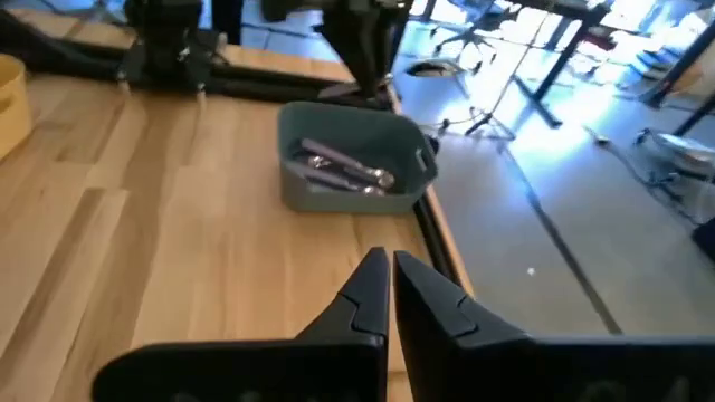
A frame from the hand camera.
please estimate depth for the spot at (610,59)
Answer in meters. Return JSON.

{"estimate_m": 3.768}

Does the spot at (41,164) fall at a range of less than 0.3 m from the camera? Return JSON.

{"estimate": false}

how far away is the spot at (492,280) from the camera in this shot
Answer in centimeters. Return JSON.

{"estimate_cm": 161.9}

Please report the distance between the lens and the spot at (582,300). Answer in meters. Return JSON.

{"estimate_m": 1.671}

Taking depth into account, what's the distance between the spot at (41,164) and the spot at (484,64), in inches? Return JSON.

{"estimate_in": 137.0}

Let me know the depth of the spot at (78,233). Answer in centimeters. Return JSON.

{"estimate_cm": 36.9}

